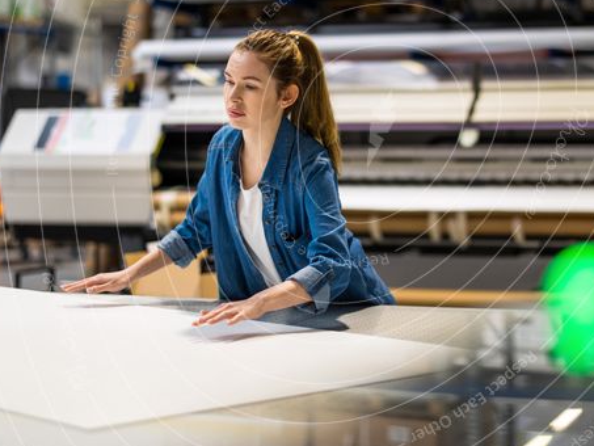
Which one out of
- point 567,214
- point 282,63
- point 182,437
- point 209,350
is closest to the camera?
point 182,437

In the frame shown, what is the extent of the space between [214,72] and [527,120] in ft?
5.86

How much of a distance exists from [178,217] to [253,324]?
3.10 metres

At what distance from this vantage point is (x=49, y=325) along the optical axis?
7.01ft

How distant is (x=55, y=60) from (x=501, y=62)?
12.1m

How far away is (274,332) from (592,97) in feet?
10.1

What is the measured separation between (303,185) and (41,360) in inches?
28.3

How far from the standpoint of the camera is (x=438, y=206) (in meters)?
4.82

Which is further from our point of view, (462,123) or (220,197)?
(462,123)

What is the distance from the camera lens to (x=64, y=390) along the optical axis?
1679 mm

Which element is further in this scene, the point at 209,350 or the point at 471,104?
the point at 471,104

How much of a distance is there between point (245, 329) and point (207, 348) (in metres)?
0.15

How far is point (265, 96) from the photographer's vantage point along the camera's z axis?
2.46 m

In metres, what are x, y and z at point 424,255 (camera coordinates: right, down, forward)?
(0.66, 0.17, 6.07)

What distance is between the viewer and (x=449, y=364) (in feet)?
5.87

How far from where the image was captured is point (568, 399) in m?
1.59

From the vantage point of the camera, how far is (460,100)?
16.3 feet

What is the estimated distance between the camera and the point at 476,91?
4.98 metres

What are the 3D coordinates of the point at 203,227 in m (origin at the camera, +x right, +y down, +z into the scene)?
(-0.20, 0.01, 2.52)

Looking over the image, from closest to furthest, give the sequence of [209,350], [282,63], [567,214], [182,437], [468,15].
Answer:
[182,437]
[209,350]
[282,63]
[567,214]
[468,15]

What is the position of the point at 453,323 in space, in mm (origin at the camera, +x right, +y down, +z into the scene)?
(286, 184, 2132)

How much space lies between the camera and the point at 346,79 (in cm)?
554

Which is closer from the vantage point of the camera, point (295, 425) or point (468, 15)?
point (295, 425)
